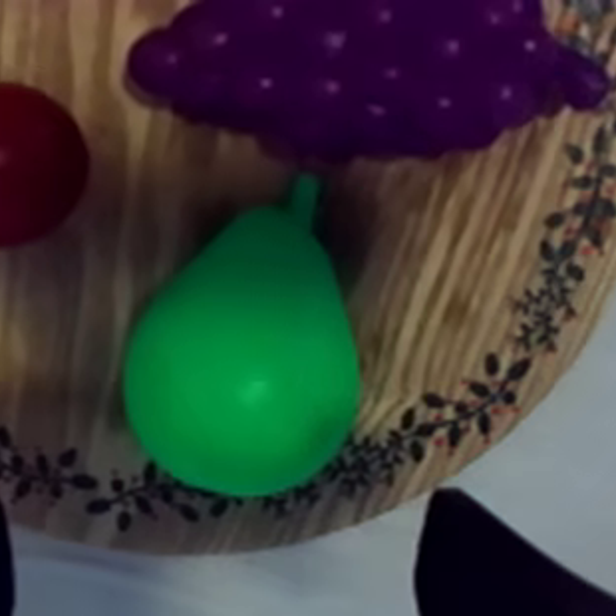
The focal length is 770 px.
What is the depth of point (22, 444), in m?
0.270
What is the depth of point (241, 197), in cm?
25.1
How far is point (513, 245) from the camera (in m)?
0.246
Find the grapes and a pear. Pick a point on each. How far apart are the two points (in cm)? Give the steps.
Grapes: at (372, 72), depth ~ 19.1 cm
Pear: at (247, 364), depth ~ 20.6 cm
Gap across the image ~ 8.5 cm
Depth gap = 20.6 - 19.1 = 1.5 cm
Total distance = sqrt(gap across the image**2 + depth gap**2) = sqrt(8.5**2 + 1.5**2) = 8.6 cm
